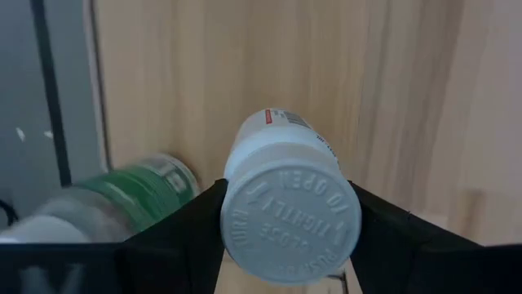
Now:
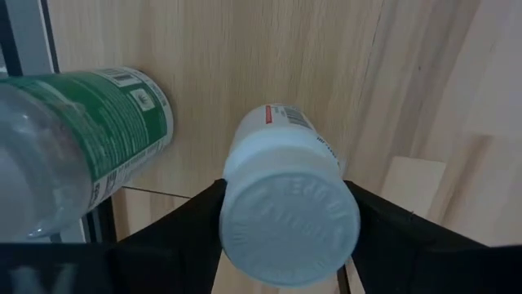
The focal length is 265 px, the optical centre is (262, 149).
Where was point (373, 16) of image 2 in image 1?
[356, 106]
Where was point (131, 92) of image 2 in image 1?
[169, 179]
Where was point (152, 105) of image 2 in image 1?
[184, 186]
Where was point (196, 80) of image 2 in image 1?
[217, 161]
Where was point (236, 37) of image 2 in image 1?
hidden
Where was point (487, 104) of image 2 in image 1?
[475, 163]
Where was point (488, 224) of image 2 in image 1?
hidden
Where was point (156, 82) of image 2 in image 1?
[186, 163]
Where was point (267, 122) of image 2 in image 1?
moved
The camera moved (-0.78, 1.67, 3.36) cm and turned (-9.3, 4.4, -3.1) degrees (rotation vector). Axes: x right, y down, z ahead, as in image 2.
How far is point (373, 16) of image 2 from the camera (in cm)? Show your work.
Match in image 1: (356, 106)
Lens distortion: small
Without the rotation = (356, 106) rotated by (9.3, -4.4, 3.1) degrees = (340, 67)
Shift in y = 67 - 16 = 51 px
Pixels from centre = 67 - 149 = -82 px
Depth = (focal length · move down - pixels from centre · move ahead) / shift = (265 · 1.67 - (-82) · 3.36) / 51 = (442.55 - (-275.52)) / 51 = 718.07 / 51 = 14.1 cm
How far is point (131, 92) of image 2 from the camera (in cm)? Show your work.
Match in image 1: (169, 179)
Lens distortion: small
Without the rotation = (169, 179) rotated by (9.3, -4.4, 3.1) degrees = (145, 130)
Shift in y = 130 - 92 = 38 px
Pixels from centre = 130 - 149 = -19 px
Depth = (focal length · move down - pixels from centre · move ahead) / shift = (265 · 1.67 - (-19) · 3.36) / 38 = (442.55 - (-63.84)) / 38 = 506.39 / 38 = 13.3 cm
